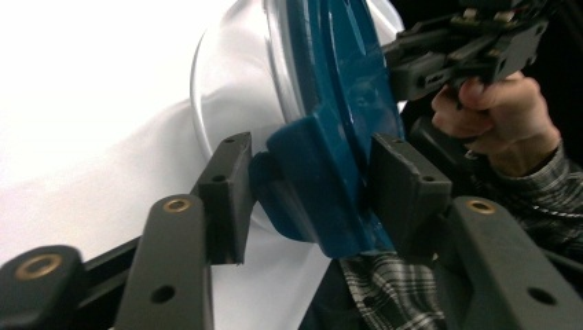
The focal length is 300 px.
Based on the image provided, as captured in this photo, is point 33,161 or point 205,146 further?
point 205,146

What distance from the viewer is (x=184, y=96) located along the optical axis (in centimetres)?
17.3

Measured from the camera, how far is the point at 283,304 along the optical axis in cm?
15.1

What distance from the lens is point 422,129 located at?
1.293ft

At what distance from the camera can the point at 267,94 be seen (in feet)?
0.74

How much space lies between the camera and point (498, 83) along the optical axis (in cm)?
21.3

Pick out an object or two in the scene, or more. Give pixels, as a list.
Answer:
- clear bowl [227, 88]

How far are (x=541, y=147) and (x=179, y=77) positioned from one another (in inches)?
12.23

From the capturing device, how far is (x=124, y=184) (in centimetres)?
12.6

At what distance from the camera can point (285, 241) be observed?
0.564ft

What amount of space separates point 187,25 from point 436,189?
20.1cm

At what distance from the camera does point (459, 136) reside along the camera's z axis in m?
0.28

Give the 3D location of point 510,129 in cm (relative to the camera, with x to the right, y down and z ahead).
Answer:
(18.4, -3.0, 24.9)

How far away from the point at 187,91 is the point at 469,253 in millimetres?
165

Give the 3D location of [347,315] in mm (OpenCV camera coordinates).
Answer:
(47, 128, 253)

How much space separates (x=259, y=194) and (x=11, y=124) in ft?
0.31

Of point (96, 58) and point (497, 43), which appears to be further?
point (497, 43)
